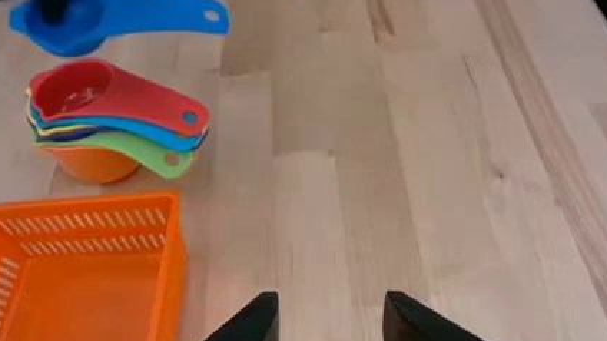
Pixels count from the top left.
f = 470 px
From the tips of the fingers, how far forward along the approach axis is the orange basket near (50,301), in metres? Roughly is fine. Leave out the unit. 0.19
Lateral shift needed to align the end effector with the orange basket near (50,301), in metres? Roughly is fine. left: 0.18
